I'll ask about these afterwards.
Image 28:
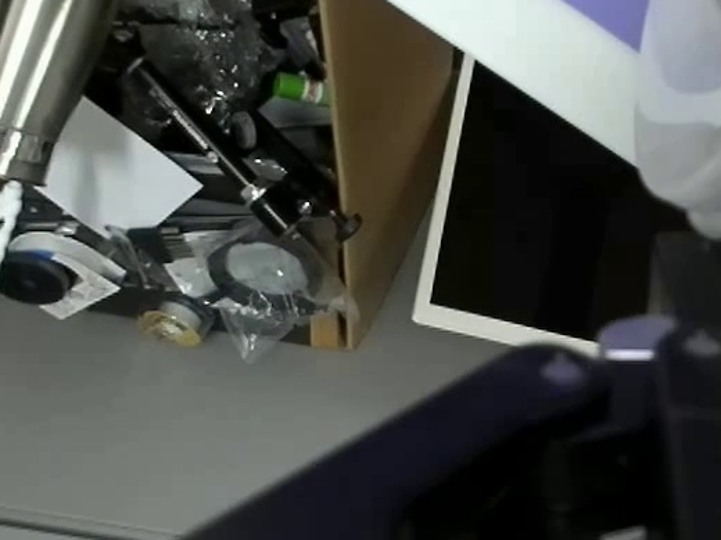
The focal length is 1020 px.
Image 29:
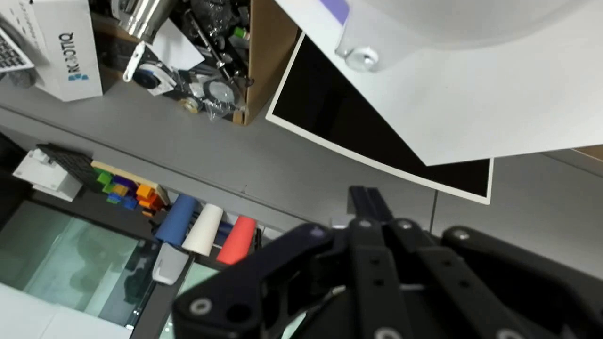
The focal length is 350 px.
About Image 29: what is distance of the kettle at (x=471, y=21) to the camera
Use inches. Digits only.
6.0
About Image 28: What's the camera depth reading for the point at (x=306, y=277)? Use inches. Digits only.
39.6
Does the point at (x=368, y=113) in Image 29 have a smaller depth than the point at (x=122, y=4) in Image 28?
No.
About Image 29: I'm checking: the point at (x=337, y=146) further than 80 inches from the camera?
No.
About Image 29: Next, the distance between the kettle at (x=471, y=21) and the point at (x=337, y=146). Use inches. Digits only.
34.1
